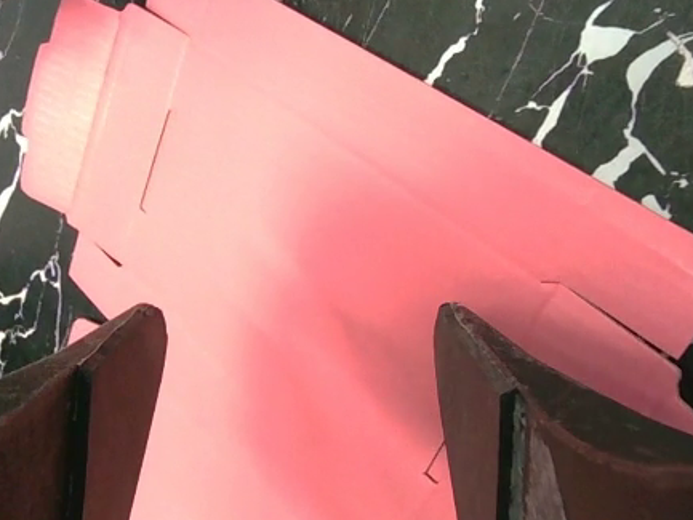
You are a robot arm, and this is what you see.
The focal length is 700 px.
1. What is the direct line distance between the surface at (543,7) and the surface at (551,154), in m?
About 0.029m.
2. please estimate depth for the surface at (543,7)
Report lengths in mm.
Approximately 138mm.
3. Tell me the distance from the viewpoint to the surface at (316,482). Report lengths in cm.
It's roughly 18.8cm from the lens.
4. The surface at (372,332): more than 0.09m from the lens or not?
Yes.
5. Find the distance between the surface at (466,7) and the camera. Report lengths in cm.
It's about 14.8cm away.
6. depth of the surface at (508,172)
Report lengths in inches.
It's roughly 5.7in from the lens.
